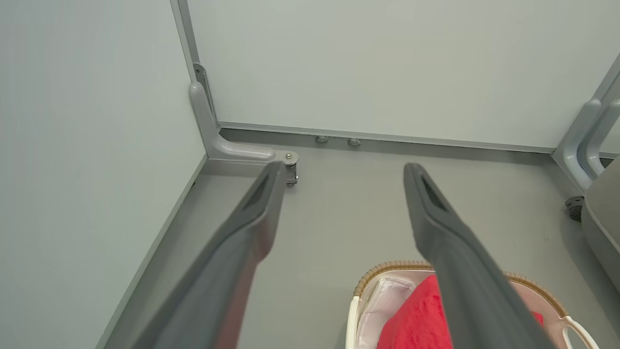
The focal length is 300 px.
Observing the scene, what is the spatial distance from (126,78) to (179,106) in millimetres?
149

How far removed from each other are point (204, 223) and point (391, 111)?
50.6 centimetres

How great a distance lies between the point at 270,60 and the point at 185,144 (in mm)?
260

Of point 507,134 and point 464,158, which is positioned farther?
point 464,158

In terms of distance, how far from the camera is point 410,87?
2.199 ft

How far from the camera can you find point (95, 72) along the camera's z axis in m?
0.359

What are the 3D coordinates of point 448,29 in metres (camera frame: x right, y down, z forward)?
(0.288, -0.302, 0.571)

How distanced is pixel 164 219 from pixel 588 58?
94.0 cm

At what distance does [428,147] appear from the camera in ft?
2.817

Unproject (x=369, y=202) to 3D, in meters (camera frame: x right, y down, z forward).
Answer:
(0.146, 0.067, 0.704)

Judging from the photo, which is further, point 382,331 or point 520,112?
point 520,112

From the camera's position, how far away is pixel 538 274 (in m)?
0.567

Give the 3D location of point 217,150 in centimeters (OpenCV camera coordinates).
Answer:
(-20.4, -5.6, 68.3)

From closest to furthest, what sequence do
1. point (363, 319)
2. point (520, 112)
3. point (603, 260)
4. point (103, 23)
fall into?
point (103, 23) → point (363, 319) → point (603, 260) → point (520, 112)

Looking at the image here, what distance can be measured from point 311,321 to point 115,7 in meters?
0.545

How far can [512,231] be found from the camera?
2.114 feet

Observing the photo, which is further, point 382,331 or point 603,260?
point 603,260

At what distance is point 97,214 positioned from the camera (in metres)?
0.393

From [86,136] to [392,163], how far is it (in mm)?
666

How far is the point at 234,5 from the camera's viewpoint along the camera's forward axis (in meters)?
0.588

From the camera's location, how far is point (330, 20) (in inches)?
23.08

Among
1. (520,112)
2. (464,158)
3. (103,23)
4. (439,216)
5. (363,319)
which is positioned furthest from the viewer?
(464,158)

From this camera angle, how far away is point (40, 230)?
31.7cm
